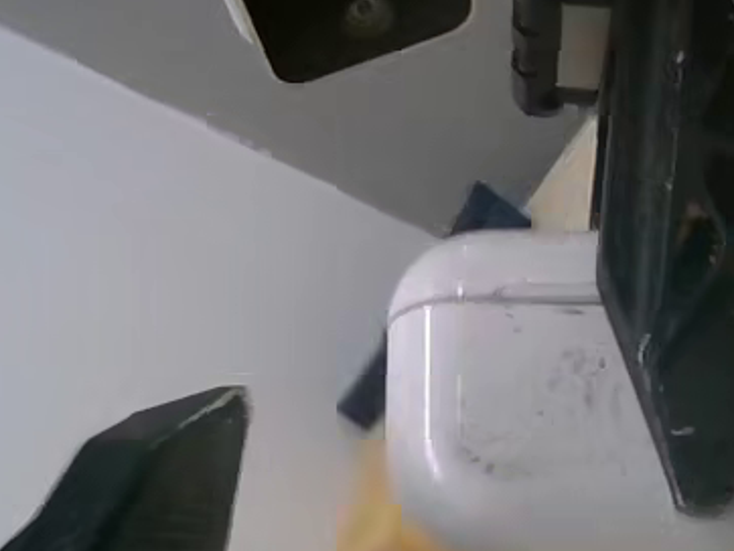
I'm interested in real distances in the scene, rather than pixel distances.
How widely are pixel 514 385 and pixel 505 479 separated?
0.011 metres

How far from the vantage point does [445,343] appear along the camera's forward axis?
0.100 m

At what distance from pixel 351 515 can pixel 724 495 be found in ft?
1.977

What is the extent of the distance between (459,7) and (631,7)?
0.047 m

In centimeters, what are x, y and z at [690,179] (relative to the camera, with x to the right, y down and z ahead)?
(3.5, -1.1, 8.4)

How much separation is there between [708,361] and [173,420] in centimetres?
5.7

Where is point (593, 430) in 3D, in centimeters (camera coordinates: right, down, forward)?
(2.7, 1.9, 9.2)

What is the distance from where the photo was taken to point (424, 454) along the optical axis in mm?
95

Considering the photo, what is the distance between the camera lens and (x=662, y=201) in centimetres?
8.5

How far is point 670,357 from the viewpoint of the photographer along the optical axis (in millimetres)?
81

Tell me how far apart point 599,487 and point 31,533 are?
59 millimetres

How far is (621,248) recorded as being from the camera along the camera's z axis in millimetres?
89

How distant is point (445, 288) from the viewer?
0.103 metres

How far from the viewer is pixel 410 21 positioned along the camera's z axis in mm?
142

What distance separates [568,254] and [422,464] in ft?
0.108

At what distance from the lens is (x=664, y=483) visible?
8.8 centimetres

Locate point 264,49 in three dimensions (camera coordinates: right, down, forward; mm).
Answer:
(-16, -37, 139)

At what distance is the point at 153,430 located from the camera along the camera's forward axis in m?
0.082
